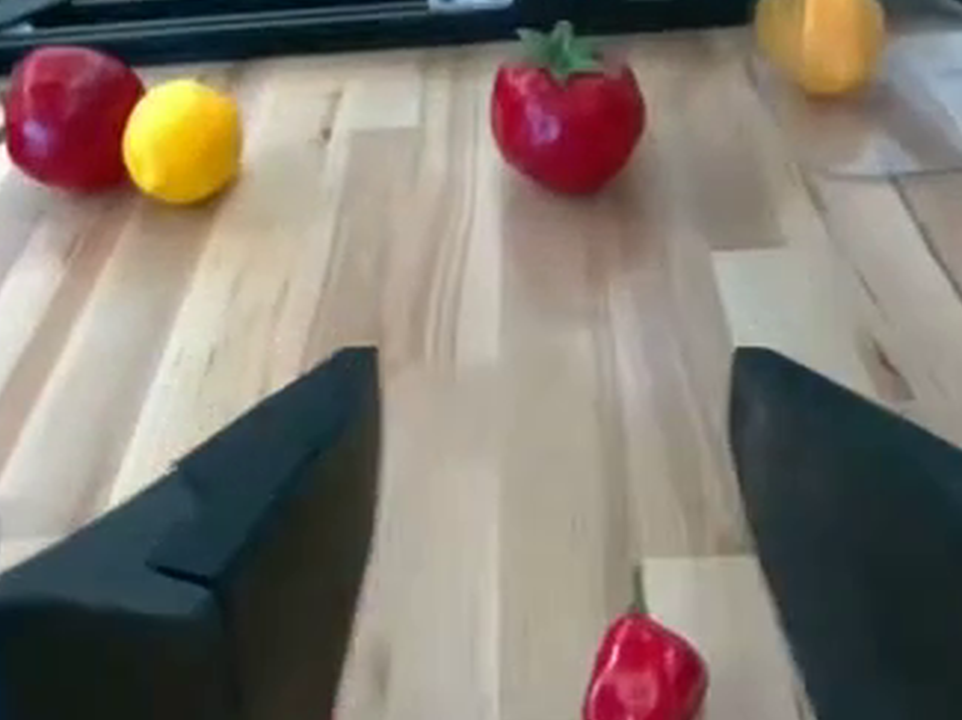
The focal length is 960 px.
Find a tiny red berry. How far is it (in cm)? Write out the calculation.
Pixel: (643, 682)
Opposite edges: (596, 653), (707, 685)
Span in pixels = sqrt((707 - 596)^2 + (685 - 653)^2) = 116 px
Physical span ≈ 2.9 cm
Depth = focal length * physical span / span in pixels = 960 * 2.9 / 116 = 24.0 cm
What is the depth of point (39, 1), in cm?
61.1
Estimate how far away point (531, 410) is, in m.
0.34
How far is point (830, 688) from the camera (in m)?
0.08
